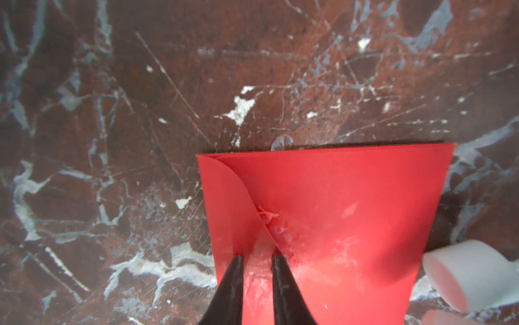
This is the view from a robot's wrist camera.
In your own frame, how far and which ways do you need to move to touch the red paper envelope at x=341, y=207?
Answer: The fingertips need to go 4.0 cm to the right, 3.1 cm up and 0.6 cm forward.
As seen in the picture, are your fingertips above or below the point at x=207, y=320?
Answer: In the picture, the fingertips are above the point at x=207, y=320.
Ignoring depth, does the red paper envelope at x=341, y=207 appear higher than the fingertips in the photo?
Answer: Yes.
